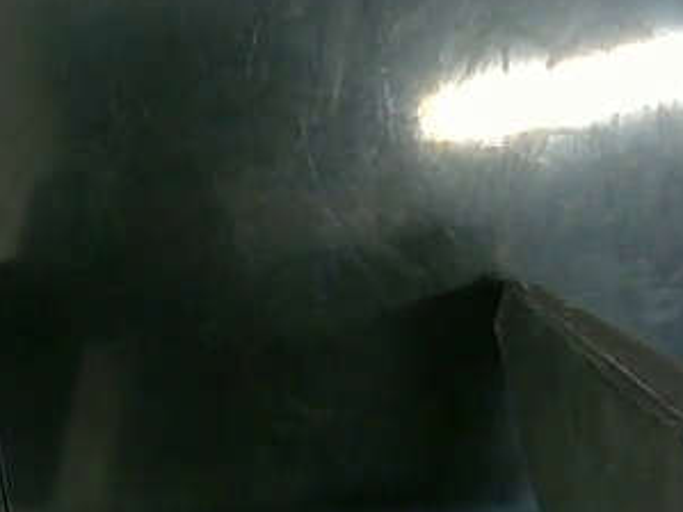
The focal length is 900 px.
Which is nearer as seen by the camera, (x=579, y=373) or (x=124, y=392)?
(x=579, y=373)

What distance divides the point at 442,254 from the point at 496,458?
0.121 feet

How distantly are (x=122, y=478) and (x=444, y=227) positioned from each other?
0.071 m

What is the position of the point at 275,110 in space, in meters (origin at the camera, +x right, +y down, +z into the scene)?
(-0.011, -0.024, 0.149)

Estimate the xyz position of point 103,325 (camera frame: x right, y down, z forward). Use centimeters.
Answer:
(-4.1, 1.2, 15.2)

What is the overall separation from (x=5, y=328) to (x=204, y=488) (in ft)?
0.145

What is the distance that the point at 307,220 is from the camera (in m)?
0.152

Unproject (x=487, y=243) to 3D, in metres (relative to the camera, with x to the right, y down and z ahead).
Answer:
(0.024, -0.002, 0.154)

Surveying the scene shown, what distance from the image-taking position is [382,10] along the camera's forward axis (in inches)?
5.80

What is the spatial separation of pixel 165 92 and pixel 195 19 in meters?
0.013

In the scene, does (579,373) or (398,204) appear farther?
(398,204)

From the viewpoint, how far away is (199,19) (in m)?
0.146

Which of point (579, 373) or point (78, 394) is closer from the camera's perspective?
point (579, 373)

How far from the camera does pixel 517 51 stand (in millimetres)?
150

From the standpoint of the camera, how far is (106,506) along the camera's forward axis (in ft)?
0.516

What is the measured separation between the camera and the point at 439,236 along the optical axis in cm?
15.3

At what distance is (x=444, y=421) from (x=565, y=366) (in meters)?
0.040

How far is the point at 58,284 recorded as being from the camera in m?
0.151

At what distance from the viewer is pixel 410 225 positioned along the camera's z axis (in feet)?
0.501

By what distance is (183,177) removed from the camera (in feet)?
0.489
